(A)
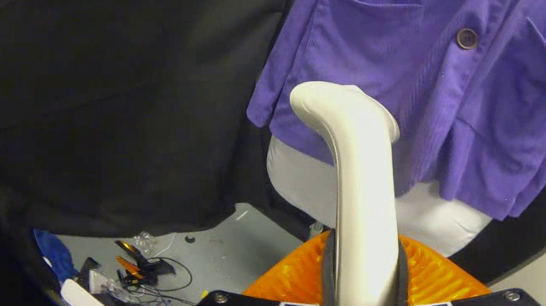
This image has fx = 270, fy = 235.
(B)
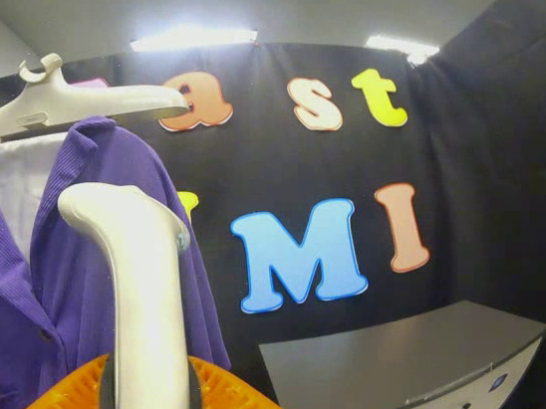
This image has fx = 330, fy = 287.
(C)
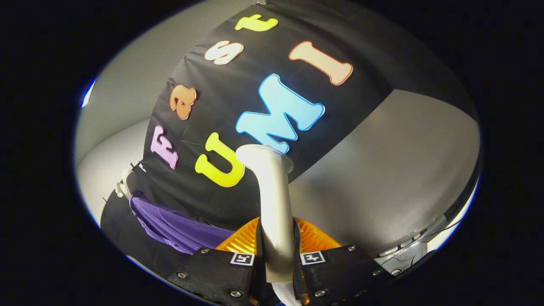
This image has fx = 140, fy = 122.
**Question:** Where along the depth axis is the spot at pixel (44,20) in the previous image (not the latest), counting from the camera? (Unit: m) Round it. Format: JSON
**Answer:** {"value_m": 1.77}

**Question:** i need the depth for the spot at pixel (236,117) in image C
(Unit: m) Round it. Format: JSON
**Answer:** {"value_m": 0.60}

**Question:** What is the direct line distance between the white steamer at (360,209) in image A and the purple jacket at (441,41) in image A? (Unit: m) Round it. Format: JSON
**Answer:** {"value_m": 0.19}

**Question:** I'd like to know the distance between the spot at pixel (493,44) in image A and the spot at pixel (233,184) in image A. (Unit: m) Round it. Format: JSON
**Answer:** {"value_m": 1.07}

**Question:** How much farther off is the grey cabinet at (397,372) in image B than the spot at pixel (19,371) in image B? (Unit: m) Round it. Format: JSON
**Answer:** {"value_m": 0.20}

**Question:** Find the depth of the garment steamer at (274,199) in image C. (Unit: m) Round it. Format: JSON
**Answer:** {"value_m": 0.12}

